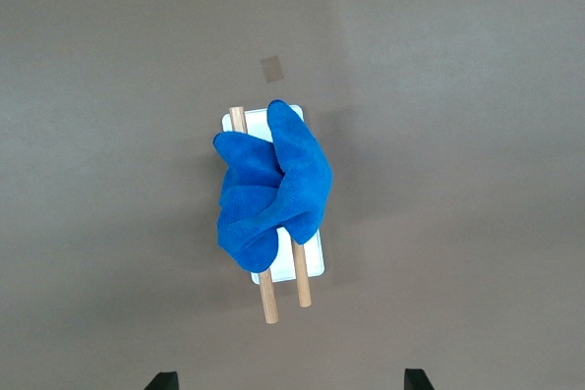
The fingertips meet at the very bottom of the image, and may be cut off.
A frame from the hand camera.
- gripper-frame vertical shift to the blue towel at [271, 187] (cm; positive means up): 8.9
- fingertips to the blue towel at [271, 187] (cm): 25.1
